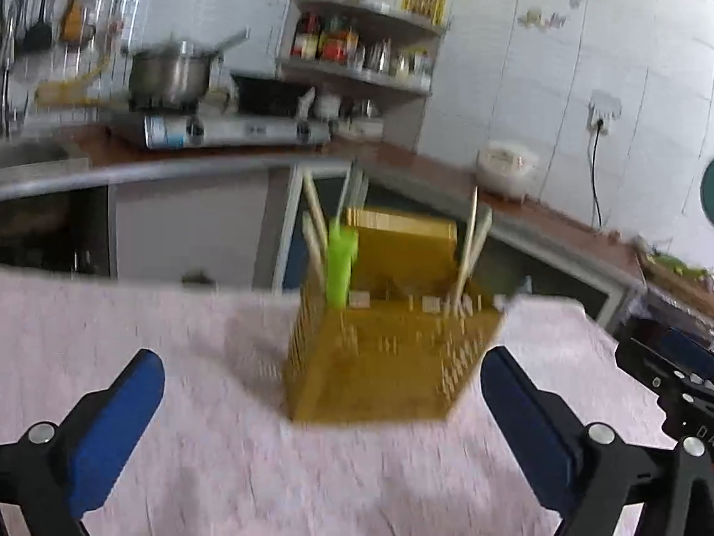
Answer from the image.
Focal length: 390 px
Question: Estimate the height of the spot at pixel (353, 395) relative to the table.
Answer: 37 mm

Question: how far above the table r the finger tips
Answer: 174 mm

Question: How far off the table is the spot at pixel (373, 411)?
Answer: 17 mm

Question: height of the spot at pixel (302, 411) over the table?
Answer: 16 mm

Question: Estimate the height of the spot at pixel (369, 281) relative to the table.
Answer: 101 mm

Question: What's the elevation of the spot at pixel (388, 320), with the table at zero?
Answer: 114 mm

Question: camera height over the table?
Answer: 259 mm

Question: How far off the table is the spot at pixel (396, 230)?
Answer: 151 mm

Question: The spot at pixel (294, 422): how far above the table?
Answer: 0 mm

